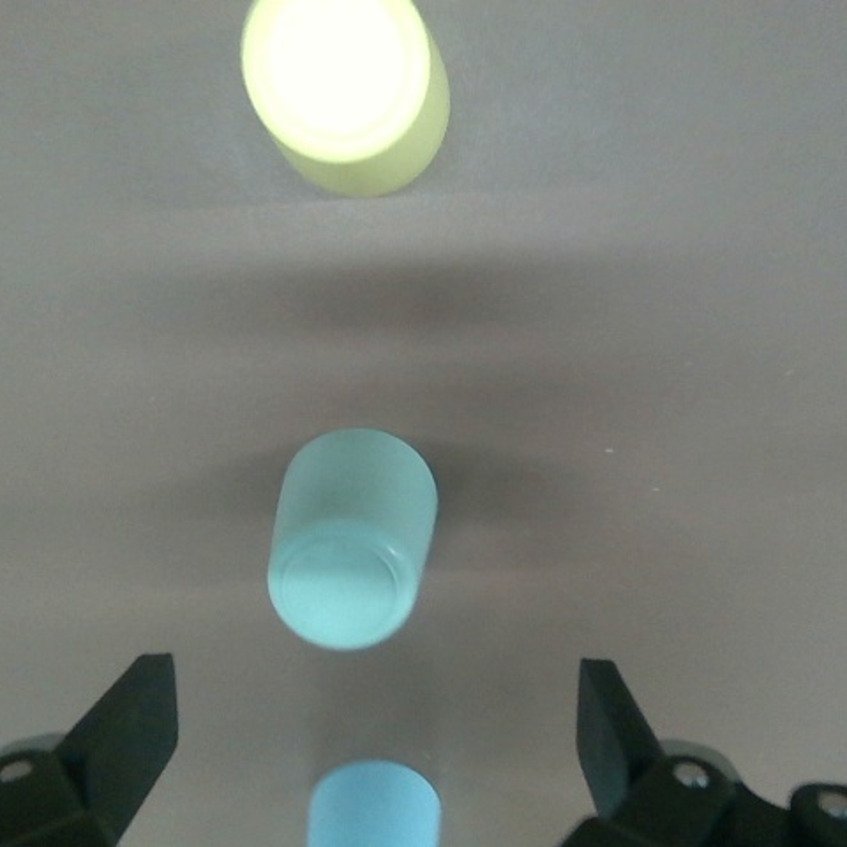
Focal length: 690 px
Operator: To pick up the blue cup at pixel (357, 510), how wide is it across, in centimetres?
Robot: Probably around 6.1 cm.
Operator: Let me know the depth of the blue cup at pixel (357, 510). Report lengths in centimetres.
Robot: I'd say 26.0 cm.
